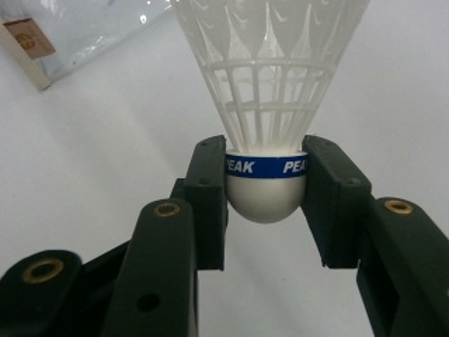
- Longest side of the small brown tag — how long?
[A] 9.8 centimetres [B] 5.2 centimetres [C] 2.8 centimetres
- [C]
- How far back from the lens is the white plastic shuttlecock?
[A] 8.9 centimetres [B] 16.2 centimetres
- [A]
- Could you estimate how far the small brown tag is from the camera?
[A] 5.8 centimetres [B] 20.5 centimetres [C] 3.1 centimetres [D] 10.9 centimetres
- [B]
